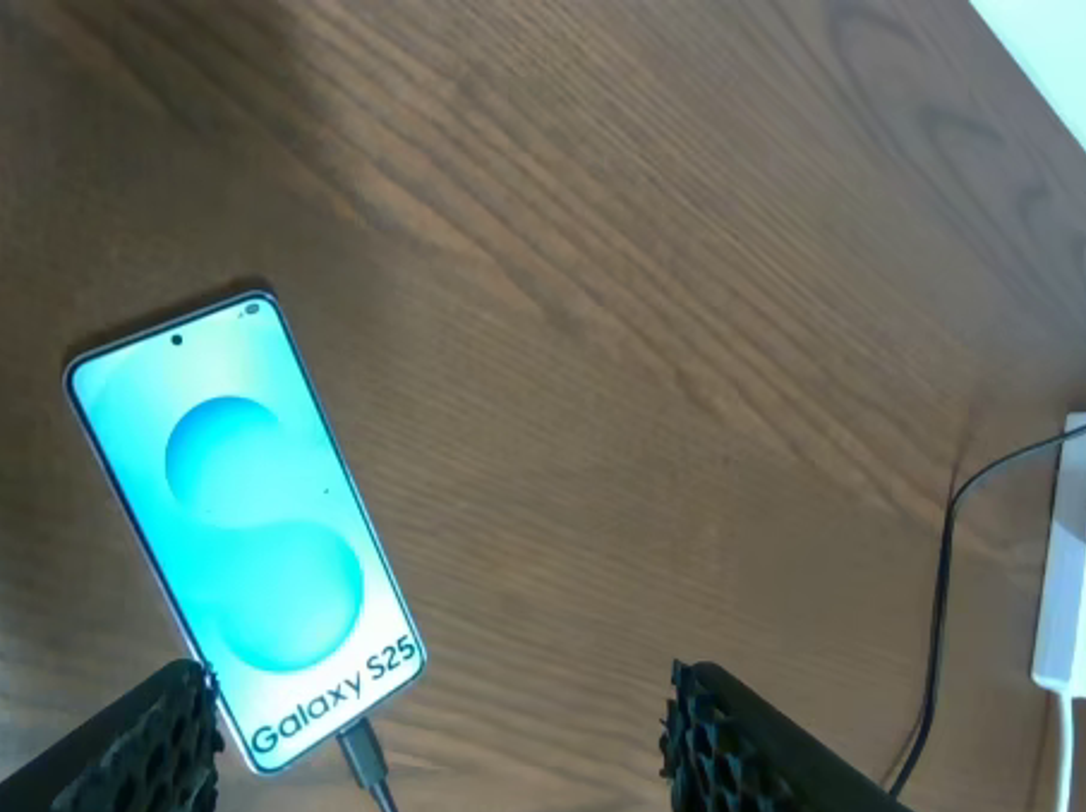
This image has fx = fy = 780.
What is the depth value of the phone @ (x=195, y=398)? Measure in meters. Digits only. 0.237
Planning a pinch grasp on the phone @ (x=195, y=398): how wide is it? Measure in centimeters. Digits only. 6.7
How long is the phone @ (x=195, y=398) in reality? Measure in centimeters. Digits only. 14.4
